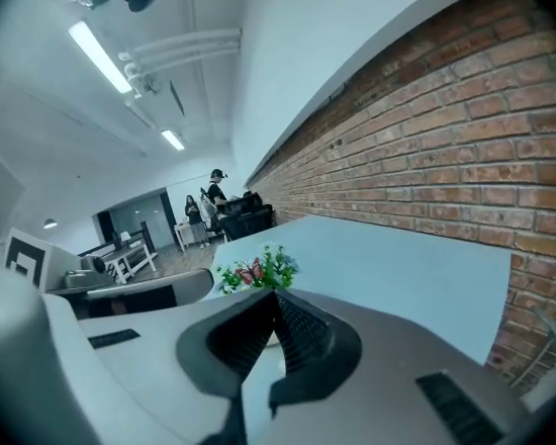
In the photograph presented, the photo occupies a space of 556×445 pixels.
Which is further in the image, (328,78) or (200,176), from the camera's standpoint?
(200,176)

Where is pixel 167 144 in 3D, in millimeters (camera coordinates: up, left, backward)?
(2301, 3325, -3632)

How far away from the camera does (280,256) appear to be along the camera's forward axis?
31.0 centimetres

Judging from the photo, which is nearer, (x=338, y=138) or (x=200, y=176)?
(x=338, y=138)

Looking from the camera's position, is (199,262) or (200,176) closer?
(199,262)

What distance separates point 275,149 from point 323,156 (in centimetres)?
67.8

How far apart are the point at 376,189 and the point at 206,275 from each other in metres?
0.730

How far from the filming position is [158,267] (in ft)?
10.618

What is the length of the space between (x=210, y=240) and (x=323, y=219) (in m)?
4.176

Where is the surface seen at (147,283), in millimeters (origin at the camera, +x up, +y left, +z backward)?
(-48, 98, -91)

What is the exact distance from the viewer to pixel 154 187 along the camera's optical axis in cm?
378.9

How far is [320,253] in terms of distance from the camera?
60.3 cm

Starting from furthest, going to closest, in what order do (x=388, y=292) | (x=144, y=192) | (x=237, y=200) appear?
(x=144, y=192) > (x=237, y=200) > (x=388, y=292)

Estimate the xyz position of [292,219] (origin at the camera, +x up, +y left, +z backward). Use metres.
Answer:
(0.028, -0.172, -1.784)

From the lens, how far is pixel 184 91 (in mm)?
1871

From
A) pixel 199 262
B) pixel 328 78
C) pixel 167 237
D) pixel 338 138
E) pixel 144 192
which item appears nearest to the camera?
pixel 328 78

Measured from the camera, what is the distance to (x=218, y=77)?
1.764 m

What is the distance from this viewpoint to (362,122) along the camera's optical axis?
1.777ft

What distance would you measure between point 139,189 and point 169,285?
18.155 ft

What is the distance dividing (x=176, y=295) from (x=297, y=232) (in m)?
0.877

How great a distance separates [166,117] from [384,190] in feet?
10.878

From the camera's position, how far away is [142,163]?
3.507 meters

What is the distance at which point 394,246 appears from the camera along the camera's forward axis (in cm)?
46.4
